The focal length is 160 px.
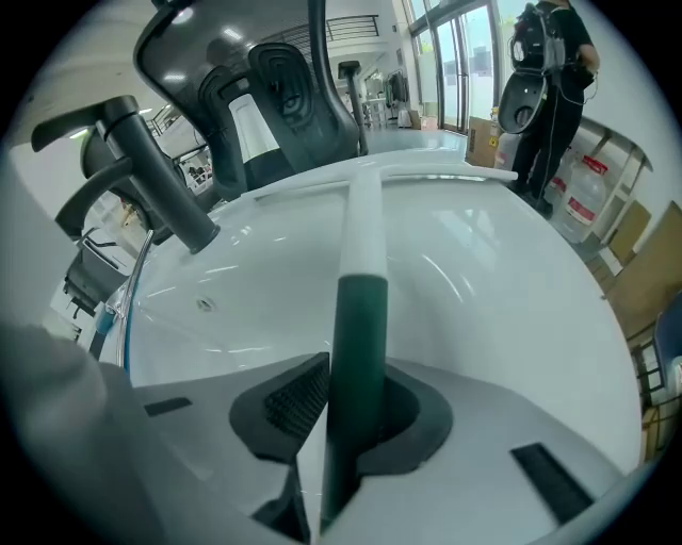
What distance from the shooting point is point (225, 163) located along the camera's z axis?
1.165 feet

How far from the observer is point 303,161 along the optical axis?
13.56 inches

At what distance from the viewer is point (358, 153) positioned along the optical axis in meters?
0.41

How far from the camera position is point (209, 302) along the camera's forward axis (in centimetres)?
12.8

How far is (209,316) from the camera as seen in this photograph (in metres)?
0.13

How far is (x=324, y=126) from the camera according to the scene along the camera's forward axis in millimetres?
328

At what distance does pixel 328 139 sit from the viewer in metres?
0.35

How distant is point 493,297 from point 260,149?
0.49 metres

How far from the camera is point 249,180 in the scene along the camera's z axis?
0.36 metres

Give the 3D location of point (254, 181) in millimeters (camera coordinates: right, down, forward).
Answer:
(-242, -251, 367)

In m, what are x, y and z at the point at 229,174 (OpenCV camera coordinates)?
(-0.342, -0.301, 0.377)

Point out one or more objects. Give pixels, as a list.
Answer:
- squeegee [359, 320]
